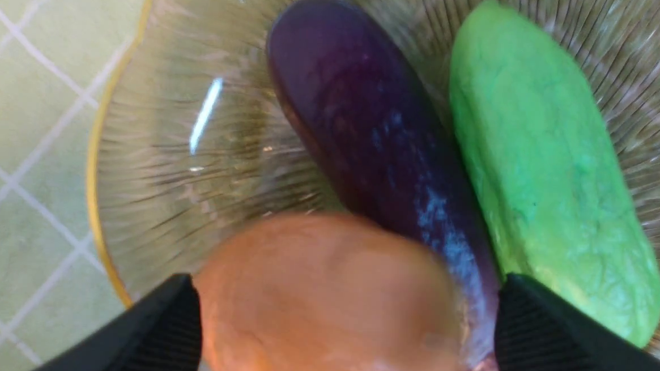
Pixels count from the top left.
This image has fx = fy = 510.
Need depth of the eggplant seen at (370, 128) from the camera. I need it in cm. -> 16.0cm
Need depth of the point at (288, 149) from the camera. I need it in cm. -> 20.6cm
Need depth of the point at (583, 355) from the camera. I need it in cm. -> 8.1cm
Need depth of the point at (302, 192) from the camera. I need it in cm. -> 20.7cm
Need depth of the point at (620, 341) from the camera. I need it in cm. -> 8.5cm
